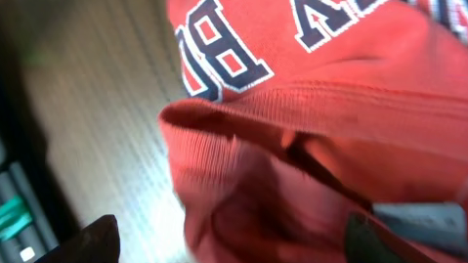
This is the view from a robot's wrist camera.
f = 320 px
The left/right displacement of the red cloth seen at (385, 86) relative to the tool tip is 2.1 inches to the right.
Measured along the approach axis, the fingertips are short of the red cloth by 1.4 inches.
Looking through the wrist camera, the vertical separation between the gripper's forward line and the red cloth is 1.5 inches up.
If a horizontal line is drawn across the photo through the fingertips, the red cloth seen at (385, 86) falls above it.
